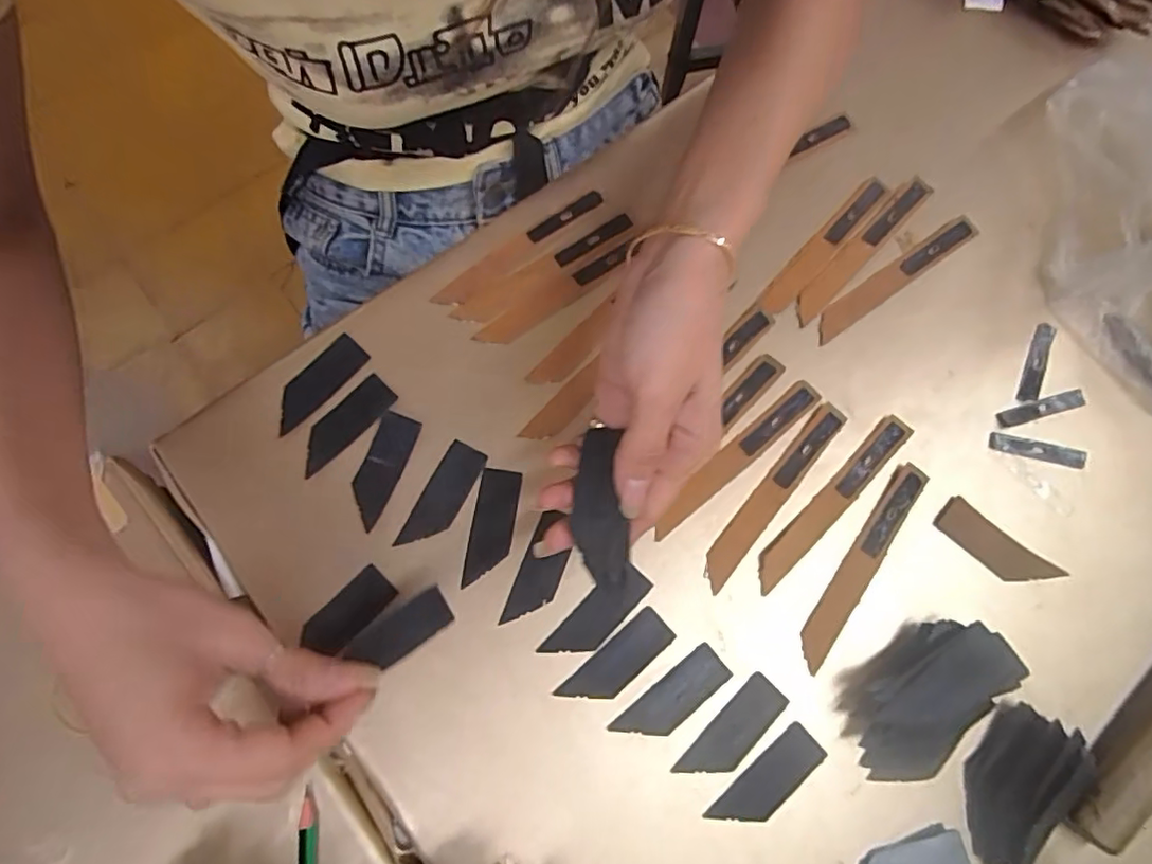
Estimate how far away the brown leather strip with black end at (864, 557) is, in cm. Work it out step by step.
Opposite edges: (917, 468), (804, 659)
Physical span: about 12.1 cm
Span in pixels = sqrt((917 - 804)^2 + (659 - 468)^2) = 222 px
Focal length: about 620 px
Depth = focal length * physical span / span in pixels = 620 * 12.1 / 222 = 33.8 cm
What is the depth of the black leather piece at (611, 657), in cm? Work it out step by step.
Opposite edges: (555, 696), (652, 607)
Physical span: about 6.8 cm
Span in pixels = sqrt((652 - 555)^2 + (696 - 607)^2) = 132 px
Depth = focal length * physical span / span in pixels = 620 * 6.8 / 132 = 31.9 cm
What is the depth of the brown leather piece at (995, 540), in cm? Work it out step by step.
Opposite edges: (949, 499), (1060, 578)
Physical span: about 7.5 cm
Span in pixels = sqrt((1060 - 949)^2 + (578 - 499)^2) = 136 px
Depth = focal length * physical span / span in pixels = 620 * 7.5 / 136 = 34.2 cm
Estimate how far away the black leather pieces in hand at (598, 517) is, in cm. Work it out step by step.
Opposite edges: (592, 427), (605, 591)
Physical span: about 7.6 cm
Span in pixels = sqrt((605 - 592)^2 + (591 - 427)^2) = 165 px
Depth = focal length * physical span / span in pixels = 620 * 7.6 / 165 = 28.6 cm
